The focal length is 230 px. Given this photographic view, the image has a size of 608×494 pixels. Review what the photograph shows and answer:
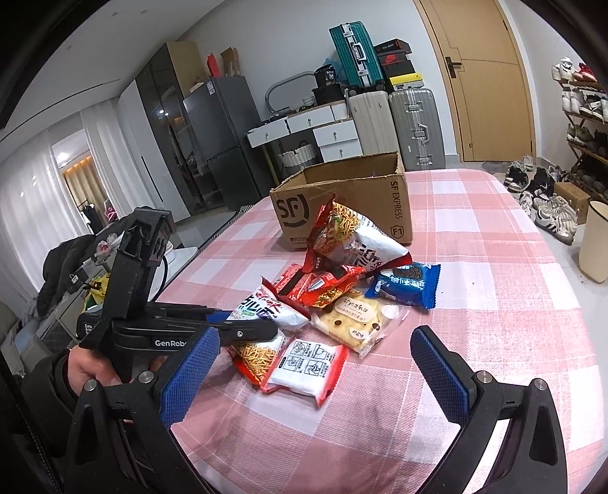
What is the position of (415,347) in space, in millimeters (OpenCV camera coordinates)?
(48, 40, 100)

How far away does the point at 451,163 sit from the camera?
1.985 m

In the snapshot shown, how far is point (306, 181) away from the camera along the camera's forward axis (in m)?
0.477

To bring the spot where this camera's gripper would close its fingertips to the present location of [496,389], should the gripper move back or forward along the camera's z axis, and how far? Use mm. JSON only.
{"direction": "back", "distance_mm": 75}

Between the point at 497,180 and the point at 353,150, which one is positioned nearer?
the point at 497,180

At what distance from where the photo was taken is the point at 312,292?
232mm

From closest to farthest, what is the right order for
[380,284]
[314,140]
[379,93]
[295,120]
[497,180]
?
[380,284] < [497,180] < [379,93] < [295,120] < [314,140]

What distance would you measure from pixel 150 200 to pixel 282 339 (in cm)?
404.5

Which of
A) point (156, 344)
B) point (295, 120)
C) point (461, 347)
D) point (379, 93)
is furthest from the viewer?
point (295, 120)

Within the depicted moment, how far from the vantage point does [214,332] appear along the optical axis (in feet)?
0.340

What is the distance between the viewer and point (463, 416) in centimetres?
5.4

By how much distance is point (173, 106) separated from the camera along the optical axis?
200.8 centimetres

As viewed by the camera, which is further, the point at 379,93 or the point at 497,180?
the point at 379,93

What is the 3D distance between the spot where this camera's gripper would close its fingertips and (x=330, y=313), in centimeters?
12.2

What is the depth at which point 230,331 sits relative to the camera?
0.182 metres

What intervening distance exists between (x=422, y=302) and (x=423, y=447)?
0.145 meters

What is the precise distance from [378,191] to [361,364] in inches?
8.37

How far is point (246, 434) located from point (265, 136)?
2.271 m

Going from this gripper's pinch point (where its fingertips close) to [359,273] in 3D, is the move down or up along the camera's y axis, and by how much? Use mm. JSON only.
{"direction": "up", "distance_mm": 26}

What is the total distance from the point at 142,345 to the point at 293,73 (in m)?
2.693

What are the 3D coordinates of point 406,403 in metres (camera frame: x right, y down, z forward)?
(0.076, 0.115, 0.157)

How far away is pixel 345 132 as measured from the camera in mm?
1744

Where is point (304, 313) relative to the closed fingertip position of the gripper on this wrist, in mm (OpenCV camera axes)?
(-12, 13, 99)

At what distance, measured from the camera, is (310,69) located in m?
1.789

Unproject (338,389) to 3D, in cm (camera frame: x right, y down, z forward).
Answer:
(2.1, 11.3, 18.8)

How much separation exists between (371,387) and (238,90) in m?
2.770

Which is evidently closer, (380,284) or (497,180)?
(380,284)
